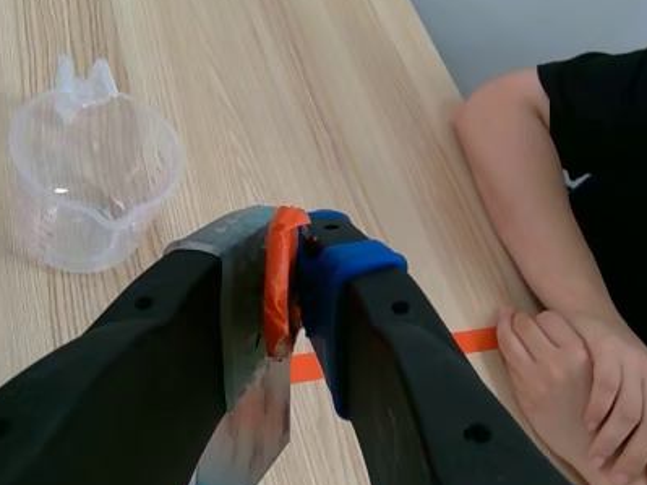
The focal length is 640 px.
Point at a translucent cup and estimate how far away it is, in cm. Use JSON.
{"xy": [99, 158], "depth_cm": 41.7}
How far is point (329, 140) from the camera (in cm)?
59.1
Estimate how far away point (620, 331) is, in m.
0.512
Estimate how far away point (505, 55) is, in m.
0.927
